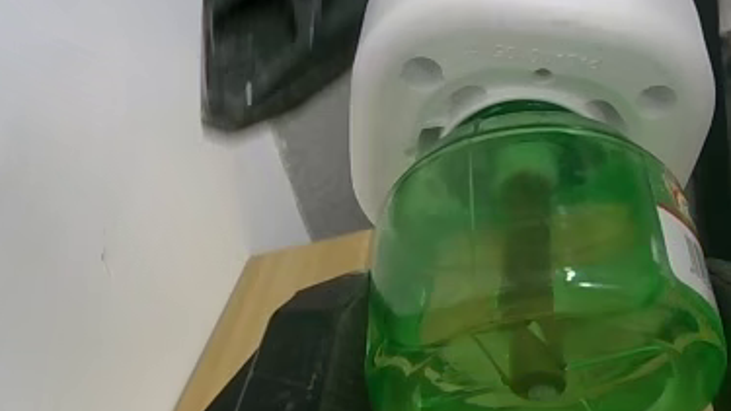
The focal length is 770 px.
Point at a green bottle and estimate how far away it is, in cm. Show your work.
Pixel: (552, 275)
Edge pixels: (373, 285), (708, 285)
Size in pixels = 708 - 373 = 335 px
True size ≈ 3.8 cm
Depth = focal length * true size / size in pixels = 770 * 3.8 / 335 = 8.7 cm
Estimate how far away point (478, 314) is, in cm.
8.0
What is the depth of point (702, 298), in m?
0.081
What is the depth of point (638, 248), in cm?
8.2
